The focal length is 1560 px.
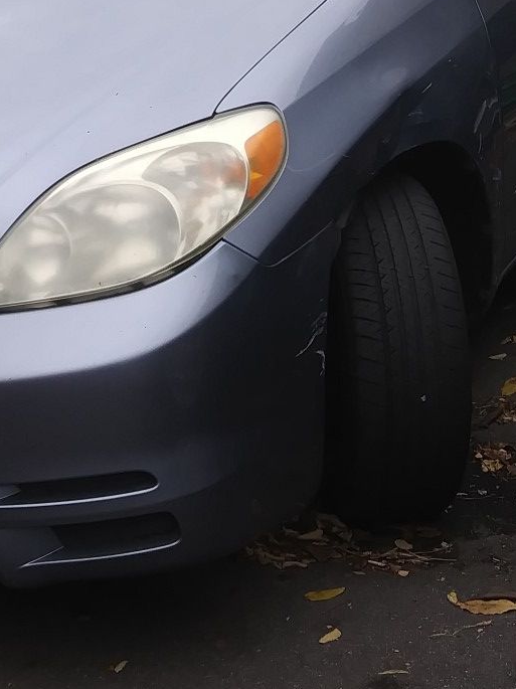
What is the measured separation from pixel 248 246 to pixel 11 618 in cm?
91

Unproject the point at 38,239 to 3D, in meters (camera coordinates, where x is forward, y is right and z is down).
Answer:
(2.42, -0.34, -0.16)

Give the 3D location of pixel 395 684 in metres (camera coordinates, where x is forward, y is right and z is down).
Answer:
(2.65, 0.22, 0.55)

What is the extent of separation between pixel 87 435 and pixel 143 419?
89 mm

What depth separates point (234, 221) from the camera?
2.47 m

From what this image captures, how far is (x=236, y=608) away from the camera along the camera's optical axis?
291 centimetres

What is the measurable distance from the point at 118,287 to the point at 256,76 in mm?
491

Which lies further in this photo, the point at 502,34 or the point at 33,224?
the point at 502,34

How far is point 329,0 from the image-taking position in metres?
2.86

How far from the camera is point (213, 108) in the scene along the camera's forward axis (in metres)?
2.58

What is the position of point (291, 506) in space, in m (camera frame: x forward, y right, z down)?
(2.68, 0.05, 0.27)

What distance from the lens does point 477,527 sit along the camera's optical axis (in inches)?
124

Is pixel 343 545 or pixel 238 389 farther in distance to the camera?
pixel 343 545

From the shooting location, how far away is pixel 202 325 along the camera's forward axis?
2.41 m

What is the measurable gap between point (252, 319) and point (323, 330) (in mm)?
230

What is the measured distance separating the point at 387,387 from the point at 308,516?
46 centimetres

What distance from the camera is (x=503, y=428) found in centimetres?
359

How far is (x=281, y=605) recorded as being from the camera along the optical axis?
2908 millimetres

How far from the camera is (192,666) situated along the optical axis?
2.75 m

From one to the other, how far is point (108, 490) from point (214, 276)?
375 mm

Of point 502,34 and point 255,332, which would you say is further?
point 502,34
